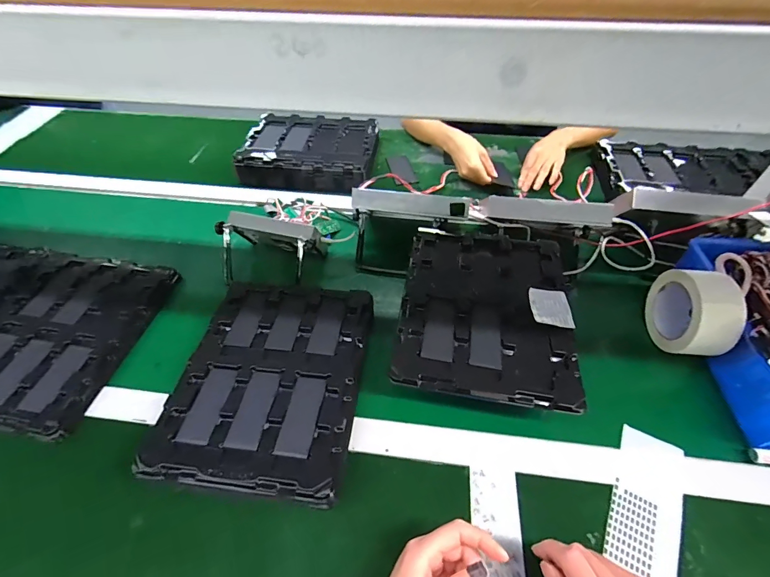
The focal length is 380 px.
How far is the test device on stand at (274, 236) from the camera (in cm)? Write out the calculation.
Opposite edges: (222, 247), (327, 245)
Real size ≈ 17.3 cm
Size in pixels = √((327 − 222)² + (247 − 245)²) = 105 px
Distance = focal length × real size / size in pixels = 380 × 17.3 / 105 = 62.6 cm
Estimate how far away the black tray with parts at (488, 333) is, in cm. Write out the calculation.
Opposite edges: (389, 371), (580, 371)
Real size ≈ 25.6 cm
Size in pixels = 580 − 389 = 191 px
Distance = focal length × real size / size in pixels = 380 × 25.6 / 191 = 50.9 cm
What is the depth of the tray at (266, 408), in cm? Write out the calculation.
Opposite edges: (272, 286), (233, 491)
Real size ≈ 26.6 cm
Size in pixels = √((272 − 233)² + (491 − 286)²) = 209 px
Distance = focal length × real size / size in pixels = 380 × 26.6 / 209 = 48.4 cm
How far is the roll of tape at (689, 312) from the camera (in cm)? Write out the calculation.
Opposite edges: (644, 312), (747, 312)
Real size ≈ 13.8 cm
Size in pixels = 747 − 644 = 103 px
Distance = focal length × real size / size in pixels = 380 × 13.8 / 103 = 50.9 cm
